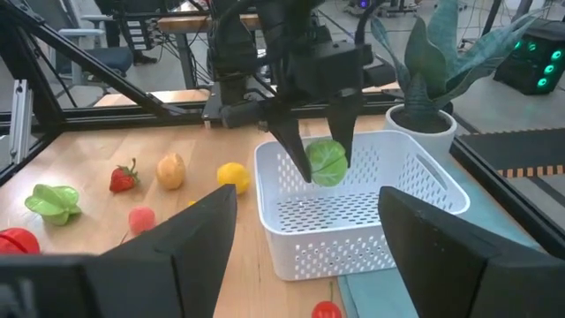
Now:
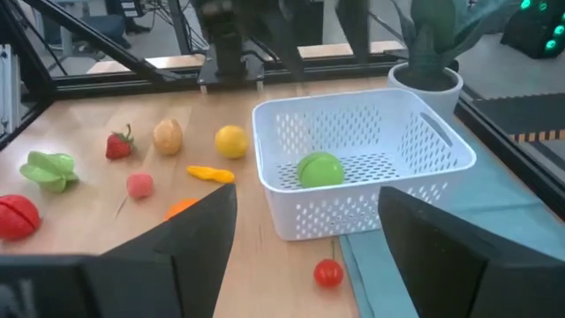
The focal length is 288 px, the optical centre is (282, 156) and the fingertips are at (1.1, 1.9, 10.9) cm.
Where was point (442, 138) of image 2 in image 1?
[437, 180]
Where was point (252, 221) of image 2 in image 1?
[252, 258]
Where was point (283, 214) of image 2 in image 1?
[282, 254]
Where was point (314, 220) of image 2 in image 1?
[313, 260]
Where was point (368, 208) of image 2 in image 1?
[366, 249]
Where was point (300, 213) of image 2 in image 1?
[299, 253]
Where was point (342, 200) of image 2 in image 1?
[341, 242]
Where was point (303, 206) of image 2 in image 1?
[302, 246]
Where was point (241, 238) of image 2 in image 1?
[240, 277]
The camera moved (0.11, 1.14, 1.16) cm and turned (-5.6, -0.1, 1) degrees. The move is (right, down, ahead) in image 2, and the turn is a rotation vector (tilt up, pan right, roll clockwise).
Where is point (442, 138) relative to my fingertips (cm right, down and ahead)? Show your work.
Match in image 1: (437, 180)
Lens distortion: small
Corrected for the turn = (437, 180) rotated by (5.6, 0.1, -1) degrees = (437, 149)
Disparity in y = 149 - 138 = 11 px
Pixels from centre = 149 - 156 = -7 px
Depth = (focal length × move down - pixels from centre × move ahead) / disparity = (288 × 1.14 - (-7) × 1.16) / 11 = (328.32 - (-8.12)) / 11 = 336.44 / 11 = 30.6 cm
Right of the camera ≈ 17.3 cm
Down from the camera ≈ -1.9 cm
Offset = (right, down, depth) - fingertips = (17.3, -1.9, 30.6) - (1.1, 1.9, 10.9) = (16.2, -3.8, 19.7) cm
Between the fingers? no
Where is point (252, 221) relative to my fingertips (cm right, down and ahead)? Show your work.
Match in image 1: (252, 258)
Lens distortion: small
Corrected for the turn = (252, 258) rotated by (5.6, 0.1, -1) degrees = (255, 228)
Disparity in y = 228 - 221 = 7 px, too small to triangulate
Depth by eye ≈ 31.6 cm
Right of the camera = (x - centre x) × depth / focal length = (252 - 282) × 31.6 / 288 = -3.3 cm
Down from the camera = (y - centre y) × depth / focal length = (221 - 156) × 31.6 / 288 = 7.1 cm
Offset = (right, down, depth) - fingertips = (-3.3, 7.1, 31.6) - (1.1, 1.9, 10.9) = (-4.4, 5.2, 20.7) cm
Between the fingers? no
